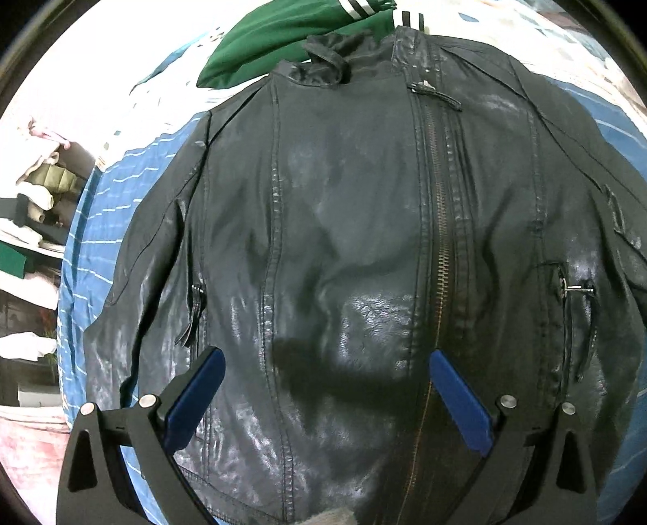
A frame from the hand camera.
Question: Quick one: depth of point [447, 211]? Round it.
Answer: about 15 cm

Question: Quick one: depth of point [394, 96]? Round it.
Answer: about 20 cm

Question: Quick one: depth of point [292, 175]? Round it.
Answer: about 21 cm

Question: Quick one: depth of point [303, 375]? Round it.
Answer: about 16 cm

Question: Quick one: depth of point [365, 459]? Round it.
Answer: about 12 cm

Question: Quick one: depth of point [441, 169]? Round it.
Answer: about 16 cm

